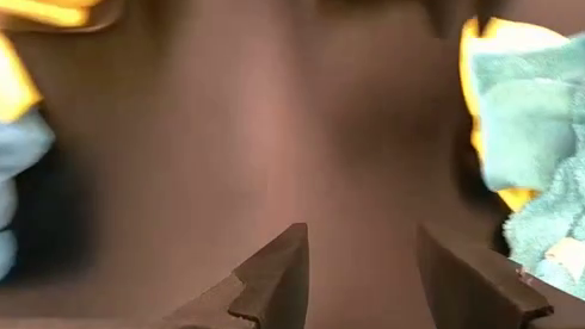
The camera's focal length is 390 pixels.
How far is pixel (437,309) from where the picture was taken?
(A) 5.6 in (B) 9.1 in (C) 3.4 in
(C) 3.4 in
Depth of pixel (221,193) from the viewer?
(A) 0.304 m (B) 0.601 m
(A) 0.304 m
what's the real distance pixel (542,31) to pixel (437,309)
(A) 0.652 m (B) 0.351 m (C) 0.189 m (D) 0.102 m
(B) 0.351 m
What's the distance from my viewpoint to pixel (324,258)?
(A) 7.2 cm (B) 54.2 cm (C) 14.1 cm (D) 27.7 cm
(D) 27.7 cm
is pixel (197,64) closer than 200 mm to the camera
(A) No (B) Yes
(A) No
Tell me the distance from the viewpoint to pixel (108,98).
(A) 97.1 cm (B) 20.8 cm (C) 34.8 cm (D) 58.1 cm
(C) 34.8 cm
